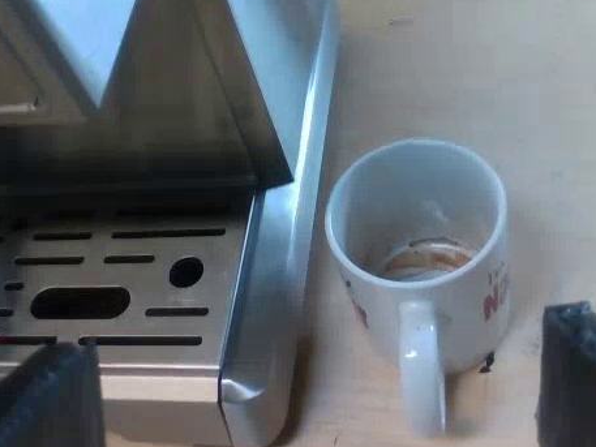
- is the camera less than 0.2 m away from point (251, 185)
- No
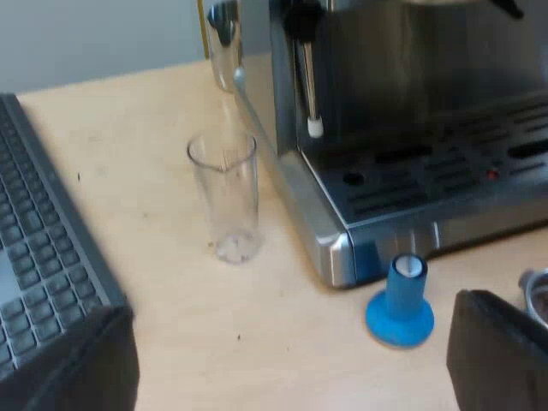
- is the camera less than 0.2 m away from the espresso machine at (411, 171)
- No
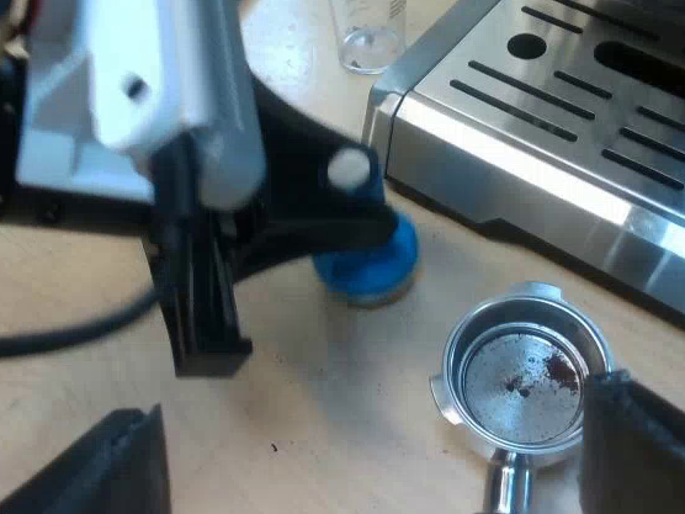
- is the camera less than 0.7 m away from the holder at (522, 379)
- Yes
